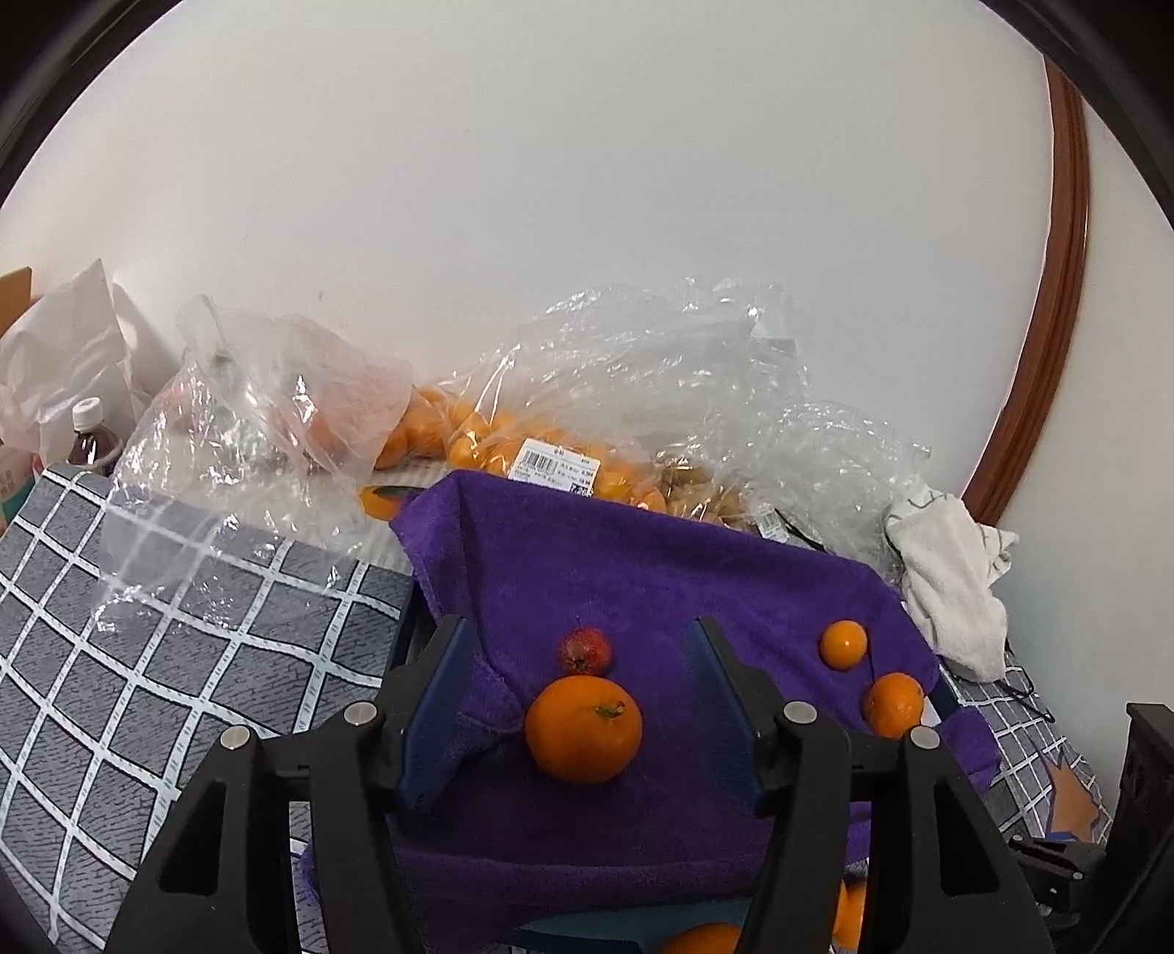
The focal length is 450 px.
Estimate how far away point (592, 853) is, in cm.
12.4
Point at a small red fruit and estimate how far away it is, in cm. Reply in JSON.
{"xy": [585, 650], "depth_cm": 18.6}
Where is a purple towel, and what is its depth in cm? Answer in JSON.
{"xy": [515, 846], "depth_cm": 12.0}
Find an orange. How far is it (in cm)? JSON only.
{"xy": [585, 726], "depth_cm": 13.8}
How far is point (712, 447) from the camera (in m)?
0.37
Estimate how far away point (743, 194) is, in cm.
31.3
